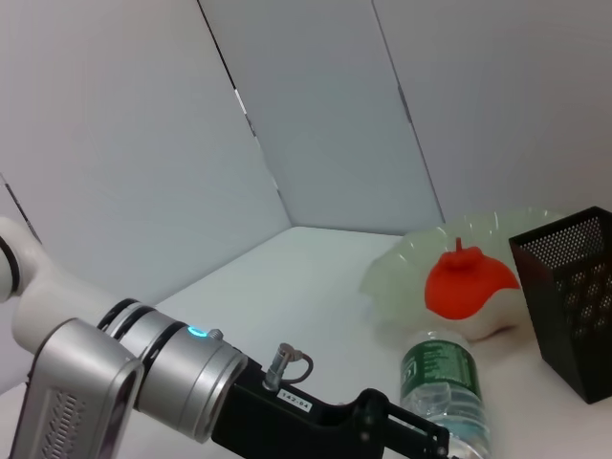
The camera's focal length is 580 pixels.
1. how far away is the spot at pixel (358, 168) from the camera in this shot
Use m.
0.872 metres.
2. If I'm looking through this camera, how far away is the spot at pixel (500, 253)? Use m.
0.660 metres.
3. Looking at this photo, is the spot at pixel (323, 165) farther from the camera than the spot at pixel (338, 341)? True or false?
True.
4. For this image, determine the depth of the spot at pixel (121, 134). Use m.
0.940 metres.
